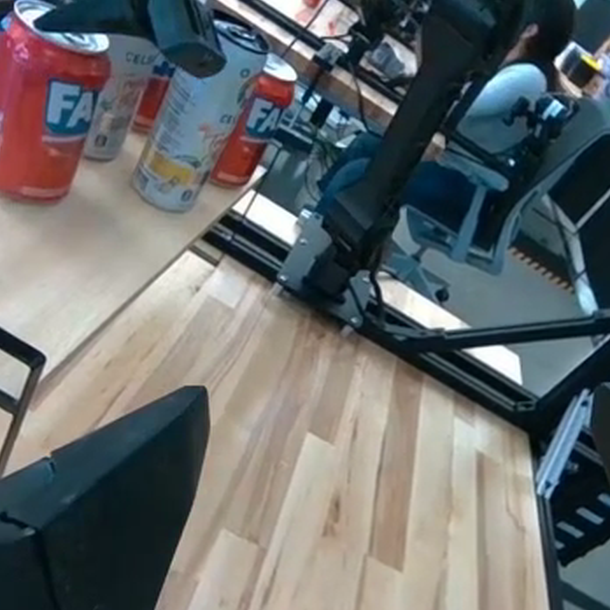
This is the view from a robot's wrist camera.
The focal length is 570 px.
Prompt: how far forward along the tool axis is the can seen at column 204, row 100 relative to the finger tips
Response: The can seen at column 204, row 100 is 35.2 centimeters ahead.

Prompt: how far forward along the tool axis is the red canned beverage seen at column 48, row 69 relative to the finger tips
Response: The red canned beverage seen at column 48, row 69 is 28.2 centimeters ahead.

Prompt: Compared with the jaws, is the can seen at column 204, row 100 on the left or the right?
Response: Left.

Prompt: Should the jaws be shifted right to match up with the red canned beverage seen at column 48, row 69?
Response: no

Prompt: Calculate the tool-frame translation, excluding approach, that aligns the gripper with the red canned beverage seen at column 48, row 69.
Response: To line the gripper up with the red canned beverage seen at column 48, row 69 in its own frame, it should move 20.1 centimeters left and 7.9 centimeters up.

